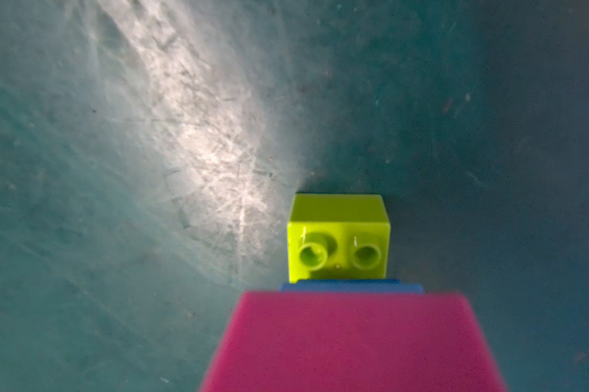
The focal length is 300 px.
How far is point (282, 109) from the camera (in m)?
0.096
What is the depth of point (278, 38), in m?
0.089
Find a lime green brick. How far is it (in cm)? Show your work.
Location: (338, 231)
Opposite edges: (287, 238), (389, 238)
Size in the image = 389 - 287 = 102 px
Real size ≈ 3.1 cm
Distance = focal length × real size / size in the image = 300 × 3.1 / 102 = 9.1 cm
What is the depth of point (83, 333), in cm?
12.8
